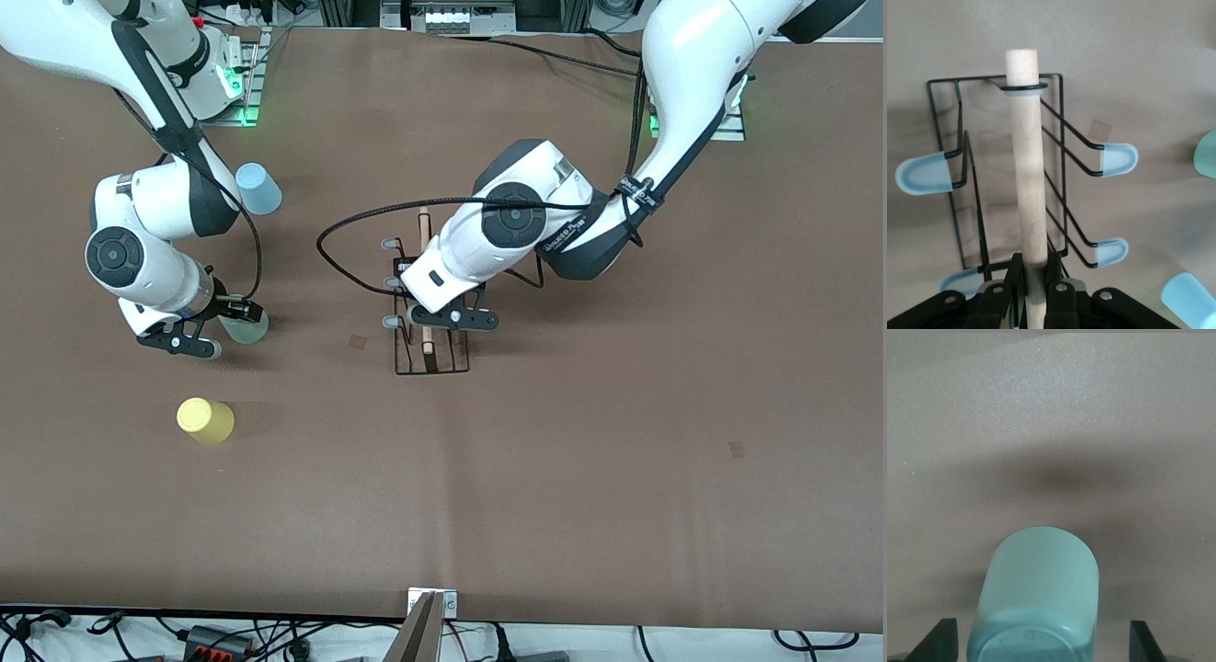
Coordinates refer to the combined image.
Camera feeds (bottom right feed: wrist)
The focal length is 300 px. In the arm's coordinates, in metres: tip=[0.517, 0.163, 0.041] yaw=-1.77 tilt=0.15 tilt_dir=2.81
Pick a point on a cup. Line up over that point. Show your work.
Cup: pixel (1038, 604)
Where the gripper would land: (1046, 628)
Offset right in the picture: about -0.001 m
Offset up in the picture: about 0.031 m
Picture right, in the arm's axes = (cos(yaw), sin(yaw)) = (cos(-1.77), sin(-1.77)) = (-0.198, -0.980)
Picture up, in the arm's axes = (-sin(yaw), cos(yaw)) = (0.980, -0.198)
Move = offset right * picture right + offset up * picture up = -0.001 * (-0.198, -0.980) + 0.031 * (0.980, -0.198) = (0.031, -0.005) m
Goal = tip + move = (0.517, 0.163) + (0.031, -0.005) = (0.548, 0.158) m
Length of the move = sqrt(0.031^2 + (-0.005)^2) = 0.031 m
Already lined up (within 0.02 m)? 0.031 >= 0.02, so no
